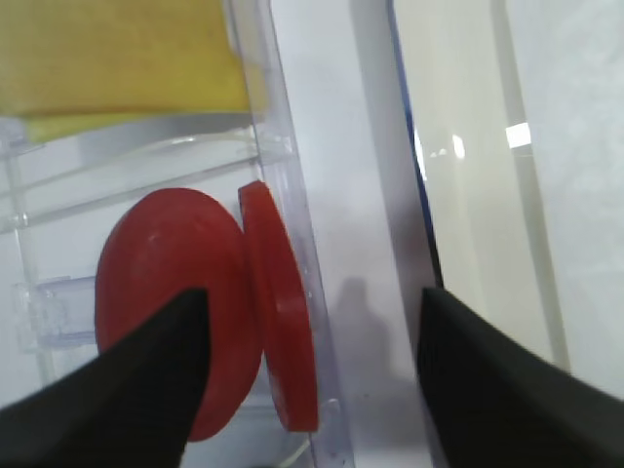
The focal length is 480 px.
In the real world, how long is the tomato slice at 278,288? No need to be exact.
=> 74 mm.
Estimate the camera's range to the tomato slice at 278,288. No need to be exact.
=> 126 mm.
